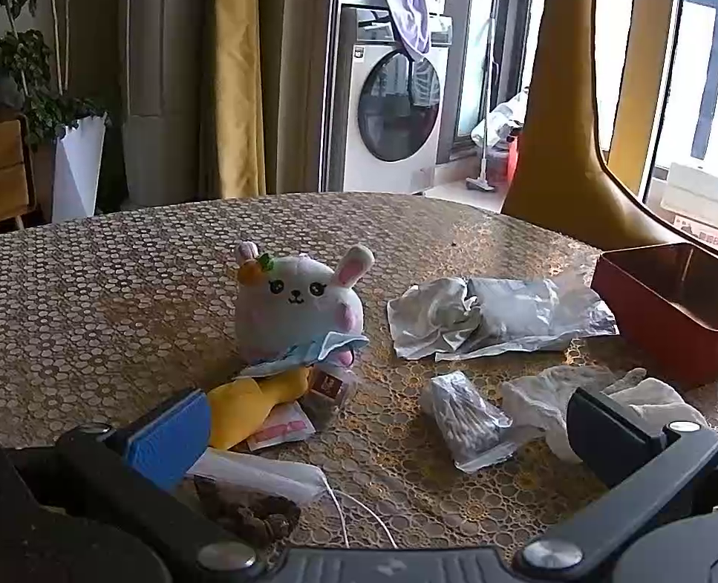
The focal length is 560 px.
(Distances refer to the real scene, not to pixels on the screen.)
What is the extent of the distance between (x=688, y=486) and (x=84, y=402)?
1.453ft

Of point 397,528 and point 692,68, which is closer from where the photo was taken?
point 397,528

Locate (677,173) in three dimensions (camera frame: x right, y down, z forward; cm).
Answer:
(140.1, -50.7, 212.1)

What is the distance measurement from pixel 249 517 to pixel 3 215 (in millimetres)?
1699

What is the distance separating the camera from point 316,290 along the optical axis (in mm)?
448

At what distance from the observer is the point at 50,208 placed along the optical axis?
170.3cm

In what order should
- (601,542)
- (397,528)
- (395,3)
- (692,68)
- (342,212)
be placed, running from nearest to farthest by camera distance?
(601,542)
(397,528)
(342,212)
(395,3)
(692,68)

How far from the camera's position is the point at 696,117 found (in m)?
2.248

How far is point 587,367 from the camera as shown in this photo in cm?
49.4

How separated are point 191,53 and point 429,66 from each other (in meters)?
1.019

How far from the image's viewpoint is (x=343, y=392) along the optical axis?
1.415 feet

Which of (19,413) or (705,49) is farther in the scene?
(705,49)

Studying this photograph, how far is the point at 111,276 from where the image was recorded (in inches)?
23.66

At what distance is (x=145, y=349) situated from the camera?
48.8cm

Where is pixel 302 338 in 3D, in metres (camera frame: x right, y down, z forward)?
(-0.045, 0.038, 0.445)

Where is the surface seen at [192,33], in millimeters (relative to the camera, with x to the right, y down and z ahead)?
(-573, -858, 1673)

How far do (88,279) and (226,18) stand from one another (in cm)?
132.4

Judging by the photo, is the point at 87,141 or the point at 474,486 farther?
the point at 87,141

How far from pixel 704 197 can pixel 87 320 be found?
2.430 metres

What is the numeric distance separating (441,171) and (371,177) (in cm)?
54.3

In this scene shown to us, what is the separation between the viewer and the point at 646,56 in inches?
40.86

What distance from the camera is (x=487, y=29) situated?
259.2 centimetres

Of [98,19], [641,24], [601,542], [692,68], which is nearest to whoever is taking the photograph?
[601,542]
